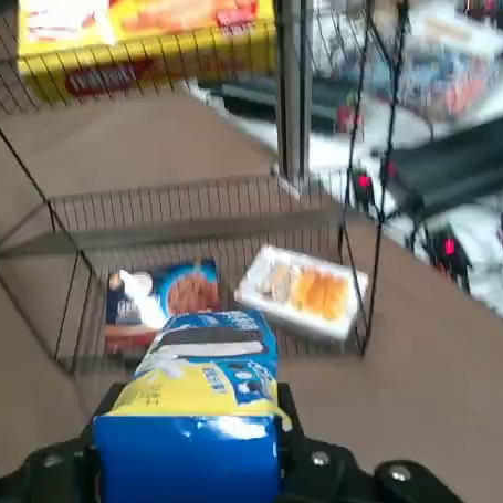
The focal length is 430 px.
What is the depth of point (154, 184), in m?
0.807
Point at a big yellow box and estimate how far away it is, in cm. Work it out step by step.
Pixel: (81, 46)
Edges: (18, 50), (275, 50)
Apparent size = 275 − 18 = 257 px
Real size ≈ 19.5 cm
Depth = focal length × real size / apparent size = 430 × 19.5 / 257 = 32.6 cm
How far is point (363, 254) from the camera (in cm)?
65.4
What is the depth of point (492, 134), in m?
0.700
